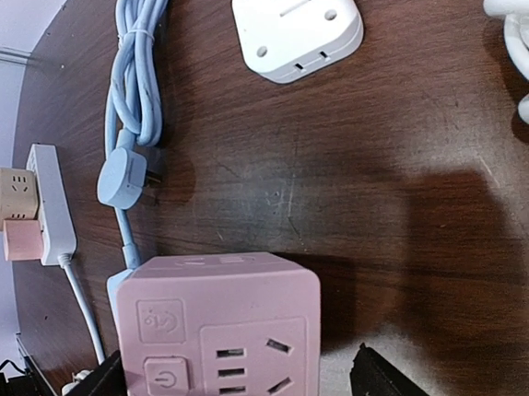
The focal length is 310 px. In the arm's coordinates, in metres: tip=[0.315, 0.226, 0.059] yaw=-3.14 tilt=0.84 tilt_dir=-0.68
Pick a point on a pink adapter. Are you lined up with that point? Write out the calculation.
Pink adapter: at (218, 330)
Where the gripper would land if it went straight down: (243, 370)
Error right in the image ~ 0.004 m
Error up in the image ~ 0.019 m
Image right, in the arm's axes = (cos(yaw), sin(yaw)) = (cos(-3.14), sin(-3.14)) = (-1.000, -0.002)
Image up, in the arm's axes = (-sin(yaw), cos(yaw)) = (0.002, -1.000)
Move = error right * image right + error up * image up = 0.004 * (-1.000, -0.002) + 0.019 * (0.002, -1.000) = (-0.004, -0.019) m
New position = tip + move = (0.315, 0.226) + (-0.004, -0.019) = (0.311, 0.207) m
Length of the move = sqrt((-0.004)**2 + (-0.019)**2) = 0.019 m
Lined up (within 0.02 m)? 0.019 < 0.02, so yes
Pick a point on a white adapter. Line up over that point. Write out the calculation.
White adapter: at (296, 28)
Where the gripper would land if it went straight down: (243, 370)
Error right in the image ~ 0.009 m
Error up in the image ~ 0.131 m
Image right, in the arm's axes = (cos(yaw), sin(yaw)) = (cos(-3.14), sin(-3.14)) = (-1.000, -0.002)
Image up, in the arm's axes = (-sin(yaw), cos(yaw)) = (0.002, -1.000)
Move = error right * image right + error up * image up = 0.009 * (-1.000, -0.002) + 0.131 * (0.002, -1.000) = (-0.009, -0.131) m
New position = tip + move = (0.315, 0.226) + (-0.009, -0.131) = (0.306, 0.095) m
Length of the move = sqrt((-0.009)**2 + (-0.131)**2) = 0.131 m
Already lined up (within 0.02 m)? 0.131 >= 0.02, so no
